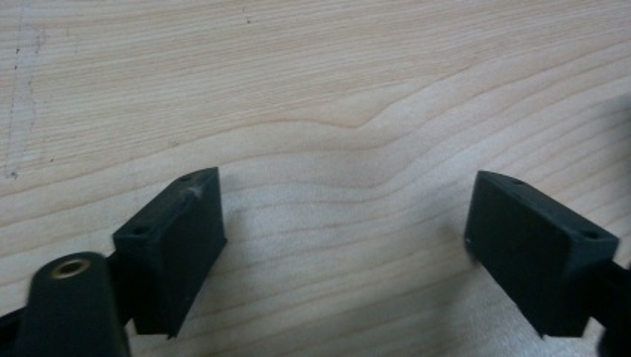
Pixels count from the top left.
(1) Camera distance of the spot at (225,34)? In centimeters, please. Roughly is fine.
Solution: 15 cm
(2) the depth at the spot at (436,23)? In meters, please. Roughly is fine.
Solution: 0.15 m
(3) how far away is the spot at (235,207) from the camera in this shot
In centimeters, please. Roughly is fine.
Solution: 11 cm
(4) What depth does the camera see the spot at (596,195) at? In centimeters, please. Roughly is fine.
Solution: 11 cm
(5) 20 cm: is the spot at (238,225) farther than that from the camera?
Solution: no
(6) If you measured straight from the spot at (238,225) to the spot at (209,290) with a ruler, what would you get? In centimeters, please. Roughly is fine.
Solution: 2 cm
